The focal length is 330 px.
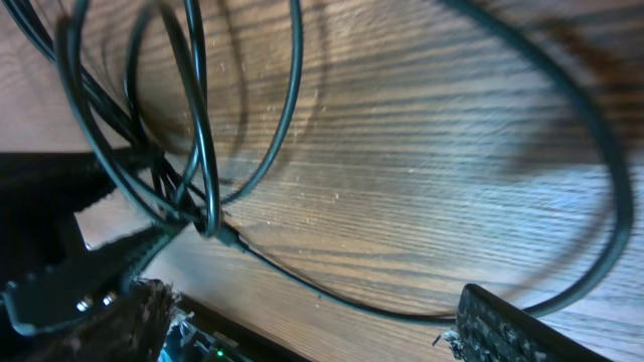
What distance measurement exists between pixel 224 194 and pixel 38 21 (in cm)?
16.4

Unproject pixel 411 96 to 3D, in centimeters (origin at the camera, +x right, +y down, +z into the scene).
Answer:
(2.9, -2.7, 10.4)

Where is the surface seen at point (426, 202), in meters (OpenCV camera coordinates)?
(0.042, 0.009, 0.127)

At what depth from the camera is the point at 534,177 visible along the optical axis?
0.322ft

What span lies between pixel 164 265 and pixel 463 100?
453 millimetres

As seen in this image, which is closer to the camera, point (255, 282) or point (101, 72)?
point (101, 72)

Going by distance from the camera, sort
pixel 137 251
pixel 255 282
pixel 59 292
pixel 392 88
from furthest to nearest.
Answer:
1. pixel 255 282
2. pixel 137 251
3. pixel 59 292
4. pixel 392 88

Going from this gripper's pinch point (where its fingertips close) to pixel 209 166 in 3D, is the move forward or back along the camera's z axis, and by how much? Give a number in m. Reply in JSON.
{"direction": "forward", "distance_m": 0.038}

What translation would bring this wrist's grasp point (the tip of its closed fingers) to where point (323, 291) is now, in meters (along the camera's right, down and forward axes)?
(0.003, 0.041, 0.126)

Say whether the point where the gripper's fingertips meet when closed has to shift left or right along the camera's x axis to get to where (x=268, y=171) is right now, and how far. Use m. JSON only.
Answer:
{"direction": "left", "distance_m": 0.027}

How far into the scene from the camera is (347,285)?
19.9cm

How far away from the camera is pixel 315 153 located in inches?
5.67

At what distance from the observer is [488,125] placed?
3.79 inches

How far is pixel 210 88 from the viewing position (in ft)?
0.515

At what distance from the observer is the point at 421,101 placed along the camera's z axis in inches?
4.06

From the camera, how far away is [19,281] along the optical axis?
15.0cm

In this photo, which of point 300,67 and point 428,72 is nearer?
point 428,72

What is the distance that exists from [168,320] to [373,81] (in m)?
0.096

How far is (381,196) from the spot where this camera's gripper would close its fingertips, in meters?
0.058

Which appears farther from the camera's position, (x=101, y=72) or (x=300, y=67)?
(x=101, y=72)

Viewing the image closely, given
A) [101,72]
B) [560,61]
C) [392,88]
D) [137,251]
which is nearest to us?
[560,61]

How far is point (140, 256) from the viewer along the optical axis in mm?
171

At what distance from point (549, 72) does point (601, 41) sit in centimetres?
1.1

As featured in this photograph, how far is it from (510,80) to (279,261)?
0.614ft

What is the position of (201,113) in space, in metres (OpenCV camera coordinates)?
(-0.044, -0.025, 0.122)

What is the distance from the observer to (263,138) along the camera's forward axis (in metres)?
0.158
